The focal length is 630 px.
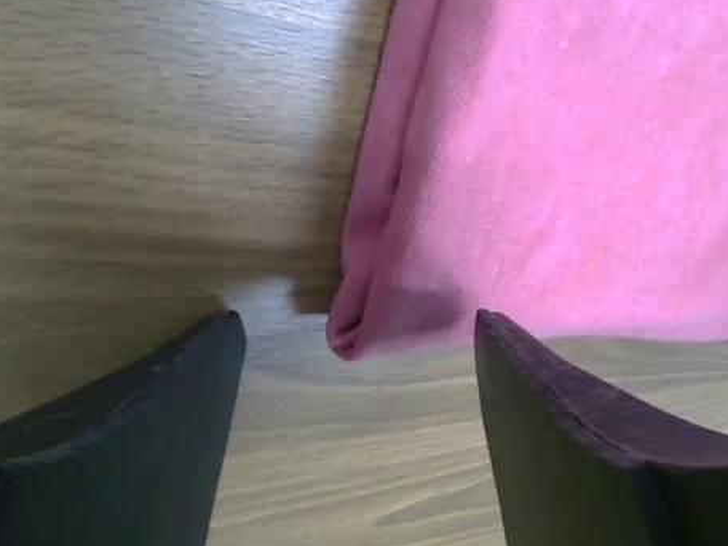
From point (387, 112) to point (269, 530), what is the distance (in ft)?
0.41

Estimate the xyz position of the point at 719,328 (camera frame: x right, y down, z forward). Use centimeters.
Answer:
(13.2, 2.1, 22.8)

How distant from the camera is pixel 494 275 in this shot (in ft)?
0.51

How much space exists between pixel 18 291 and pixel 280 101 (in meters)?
0.07

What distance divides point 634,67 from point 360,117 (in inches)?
3.05

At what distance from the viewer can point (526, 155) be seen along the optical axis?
0.15m

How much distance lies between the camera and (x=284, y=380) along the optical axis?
0.17 meters

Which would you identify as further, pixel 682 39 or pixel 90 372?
pixel 682 39

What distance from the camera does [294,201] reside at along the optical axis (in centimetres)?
14.9

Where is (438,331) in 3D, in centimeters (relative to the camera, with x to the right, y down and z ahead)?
(1.9, 1.5, 15.8)

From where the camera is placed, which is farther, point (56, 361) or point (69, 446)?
point (56, 361)

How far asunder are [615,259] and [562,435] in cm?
11.3

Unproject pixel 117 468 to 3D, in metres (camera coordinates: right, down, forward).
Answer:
(-0.033, 0.026, 0.084)

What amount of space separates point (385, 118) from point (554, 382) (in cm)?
7.8

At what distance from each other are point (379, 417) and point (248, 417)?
43 millimetres

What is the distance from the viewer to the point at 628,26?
0.16 meters

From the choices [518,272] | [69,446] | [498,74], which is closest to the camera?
[69,446]

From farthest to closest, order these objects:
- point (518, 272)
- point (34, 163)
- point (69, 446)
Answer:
point (518, 272) → point (34, 163) → point (69, 446)

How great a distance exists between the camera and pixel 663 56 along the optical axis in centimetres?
16.8

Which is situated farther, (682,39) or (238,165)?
(682,39)

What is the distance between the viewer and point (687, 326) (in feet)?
0.70

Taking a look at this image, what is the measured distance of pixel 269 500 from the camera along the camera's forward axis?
182 millimetres

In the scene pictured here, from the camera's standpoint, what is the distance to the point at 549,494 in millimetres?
87
